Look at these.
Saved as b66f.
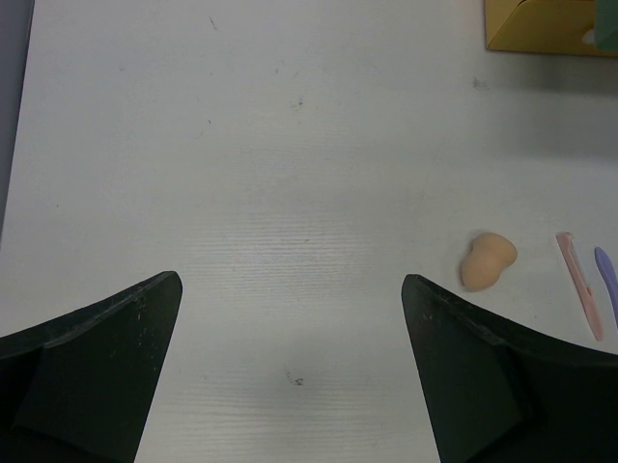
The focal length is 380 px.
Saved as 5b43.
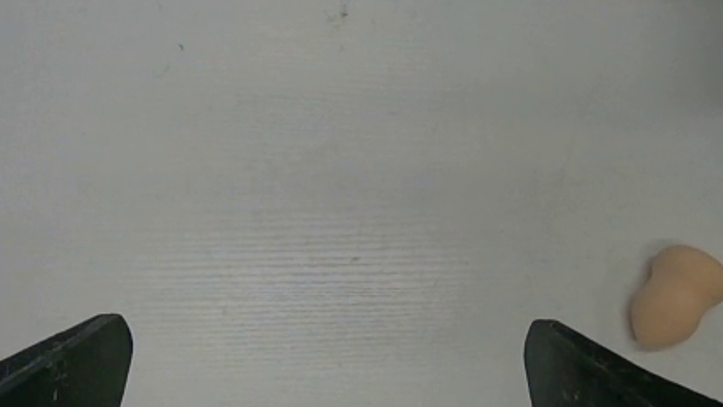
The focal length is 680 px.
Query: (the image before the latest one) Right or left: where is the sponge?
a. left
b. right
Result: b
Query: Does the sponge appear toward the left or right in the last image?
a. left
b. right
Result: b
